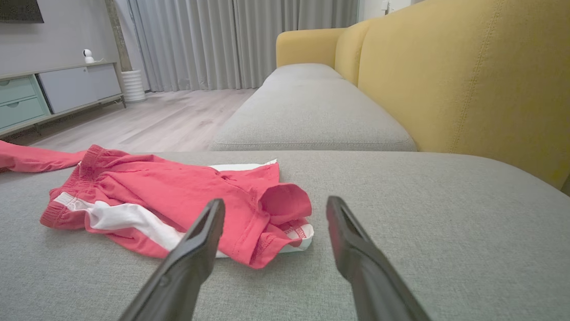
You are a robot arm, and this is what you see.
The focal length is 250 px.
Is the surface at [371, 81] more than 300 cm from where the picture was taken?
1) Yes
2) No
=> 2
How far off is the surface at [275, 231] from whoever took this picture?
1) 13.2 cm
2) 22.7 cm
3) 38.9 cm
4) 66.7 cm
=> 2
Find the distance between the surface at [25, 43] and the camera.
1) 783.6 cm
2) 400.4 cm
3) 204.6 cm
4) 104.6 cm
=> 3
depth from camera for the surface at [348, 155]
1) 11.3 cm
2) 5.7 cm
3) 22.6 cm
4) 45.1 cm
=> 4
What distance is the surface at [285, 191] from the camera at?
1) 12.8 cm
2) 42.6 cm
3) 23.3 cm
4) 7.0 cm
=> 3
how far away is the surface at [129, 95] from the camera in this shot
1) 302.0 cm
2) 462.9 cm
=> 1
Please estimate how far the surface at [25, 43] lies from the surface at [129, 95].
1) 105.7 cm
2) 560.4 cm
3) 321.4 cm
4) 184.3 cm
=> 1
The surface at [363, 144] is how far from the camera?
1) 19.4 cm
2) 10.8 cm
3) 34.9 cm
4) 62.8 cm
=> 4
